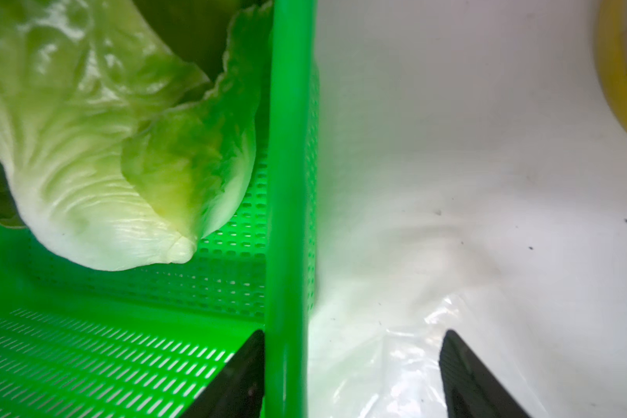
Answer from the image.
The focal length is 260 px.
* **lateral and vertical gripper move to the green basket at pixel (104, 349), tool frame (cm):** left: 16.6 and down: 7.5
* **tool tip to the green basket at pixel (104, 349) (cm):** 18.8
